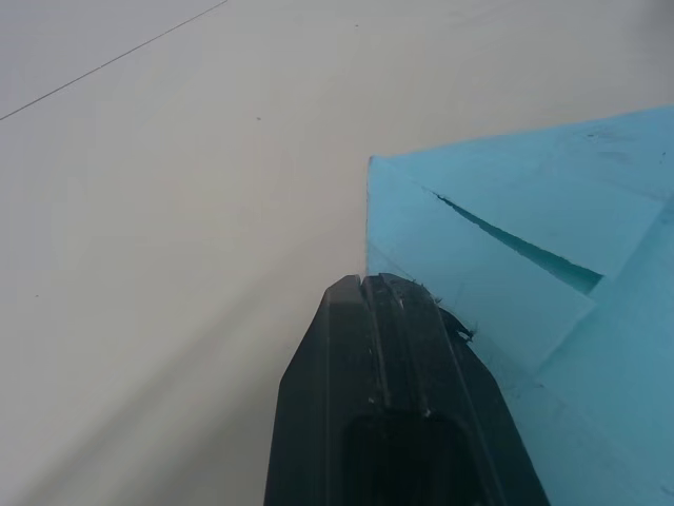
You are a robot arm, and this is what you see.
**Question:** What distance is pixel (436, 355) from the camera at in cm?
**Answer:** 6.3

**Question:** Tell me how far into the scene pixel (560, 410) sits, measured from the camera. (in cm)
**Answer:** 7.9

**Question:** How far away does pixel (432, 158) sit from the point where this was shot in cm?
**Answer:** 11.9

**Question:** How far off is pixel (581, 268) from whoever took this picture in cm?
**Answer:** 9.7

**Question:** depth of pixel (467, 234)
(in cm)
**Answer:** 10.4

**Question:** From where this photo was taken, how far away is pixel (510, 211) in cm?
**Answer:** 10.7

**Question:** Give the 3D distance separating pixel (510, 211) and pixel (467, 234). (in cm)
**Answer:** 1.4

